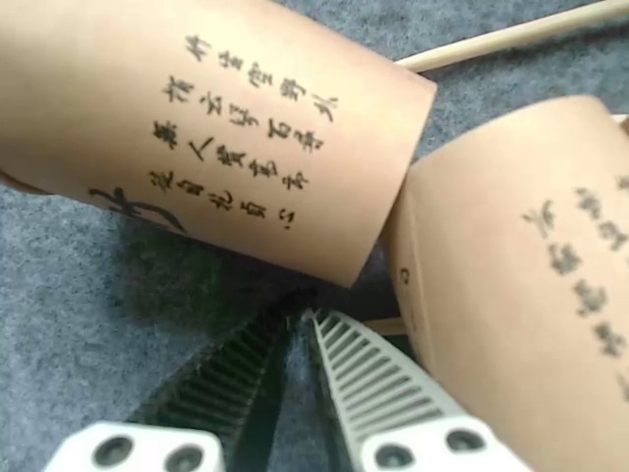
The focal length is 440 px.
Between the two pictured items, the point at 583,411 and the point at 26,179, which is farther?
the point at 26,179

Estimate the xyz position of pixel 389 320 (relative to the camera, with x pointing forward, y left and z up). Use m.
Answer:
(0.132, -0.022, -0.025)

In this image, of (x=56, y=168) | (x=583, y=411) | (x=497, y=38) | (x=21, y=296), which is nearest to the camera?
(x=583, y=411)

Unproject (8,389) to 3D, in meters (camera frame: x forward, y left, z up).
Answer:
(0.149, 0.103, -0.052)

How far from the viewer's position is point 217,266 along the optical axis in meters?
0.142

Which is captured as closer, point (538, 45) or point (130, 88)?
point (130, 88)

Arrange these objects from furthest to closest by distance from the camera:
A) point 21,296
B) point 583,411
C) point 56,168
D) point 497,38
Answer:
point 21,296 → point 497,38 → point 56,168 → point 583,411

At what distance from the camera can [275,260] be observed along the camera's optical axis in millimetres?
98

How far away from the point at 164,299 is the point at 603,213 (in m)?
0.122

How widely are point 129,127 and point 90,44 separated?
15mm

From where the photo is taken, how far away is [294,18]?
87mm

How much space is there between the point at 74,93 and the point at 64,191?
2.6 cm

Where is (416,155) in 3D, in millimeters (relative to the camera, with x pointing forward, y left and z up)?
(136, -31, 24)

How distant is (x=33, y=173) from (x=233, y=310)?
0.227 feet

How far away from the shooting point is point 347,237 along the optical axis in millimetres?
87

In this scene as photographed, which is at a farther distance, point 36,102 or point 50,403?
point 50,403

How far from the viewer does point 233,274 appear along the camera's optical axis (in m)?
0.141

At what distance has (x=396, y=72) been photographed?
0.314ft

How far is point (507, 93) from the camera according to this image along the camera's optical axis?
0.439ft

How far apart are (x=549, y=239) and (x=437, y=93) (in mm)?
79

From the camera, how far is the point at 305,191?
8.3 centimetres

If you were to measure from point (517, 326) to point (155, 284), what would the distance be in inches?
4.40

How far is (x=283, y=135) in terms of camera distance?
0.263 ft
